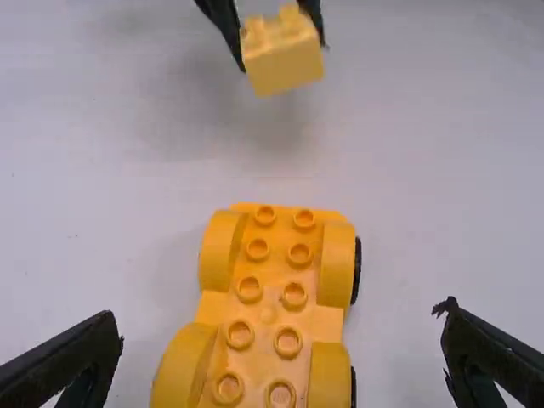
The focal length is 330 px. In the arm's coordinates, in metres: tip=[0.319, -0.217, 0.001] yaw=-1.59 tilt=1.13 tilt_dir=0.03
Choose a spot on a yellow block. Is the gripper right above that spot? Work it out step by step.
Yellow block: at (282, 57)
Going straight down, the gripper lands at: (285, 342)
Error right in the image ≈ 0.005 m
Error up in the image ≈ 0.102 m
Image right, in the arm's axes = (cos(yaw), sin(yaw)) = (cos(-1.59), sin(-1.59)) = (-0.019, -1.000)
Image up, in the arm's axes = (-sin(yaw), cos(yaw)) = (1.000, -0.019)
Move = error right × image right + error up × image up = 0.005 × (-0.019, -1.000) + 0.102 × (1.000, -0.019) = (0.102, -0.007) m
Target = tip + move = (0.319, -0.217) + (0.102, -0.007) = (0.421, -0.224) m
Distance to move = √(0.102² + (-0.007)²) = 0.102 m
Lined up (within 0.02 m)? 0.102 ≥ 0.02, so no
